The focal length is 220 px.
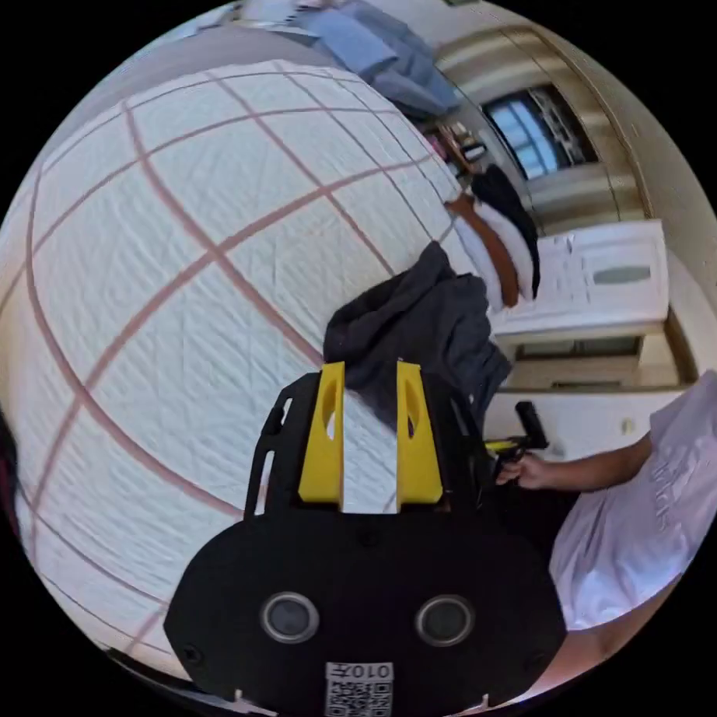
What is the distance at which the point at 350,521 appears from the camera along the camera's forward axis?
4.8cm

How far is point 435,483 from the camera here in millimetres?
62

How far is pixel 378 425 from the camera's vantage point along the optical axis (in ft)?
0.774

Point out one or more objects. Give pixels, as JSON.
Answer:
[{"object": "white cabinet", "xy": [598, 283]}, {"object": "black cargo shorts", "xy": [420, 322]}, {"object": "white quilted bed", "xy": [179, 245]}]

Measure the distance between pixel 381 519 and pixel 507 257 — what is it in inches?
21.69

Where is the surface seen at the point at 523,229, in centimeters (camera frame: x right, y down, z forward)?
(36.9, -29.5, 35.7)

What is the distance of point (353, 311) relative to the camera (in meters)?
0.205

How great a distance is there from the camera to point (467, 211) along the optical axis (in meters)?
0.386

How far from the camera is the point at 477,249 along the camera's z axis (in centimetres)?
41.1

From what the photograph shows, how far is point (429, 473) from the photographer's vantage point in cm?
6.5

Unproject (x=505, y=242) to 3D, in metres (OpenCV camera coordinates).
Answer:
(0.323, -0.261, 0.379)

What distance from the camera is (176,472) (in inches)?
4.12

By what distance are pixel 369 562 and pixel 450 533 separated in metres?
0.022
